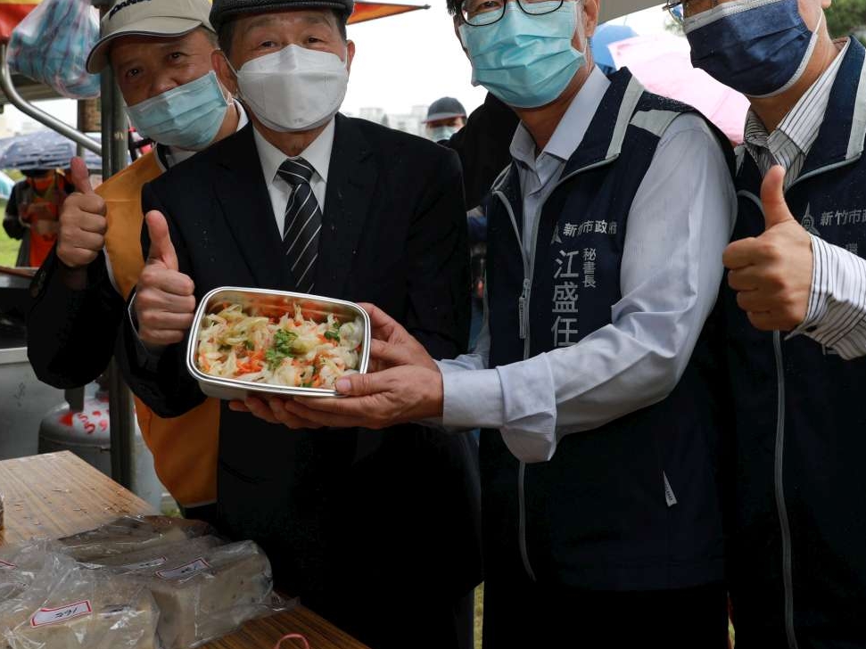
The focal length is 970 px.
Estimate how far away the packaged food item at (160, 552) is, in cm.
196.0
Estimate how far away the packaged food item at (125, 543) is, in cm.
208.2
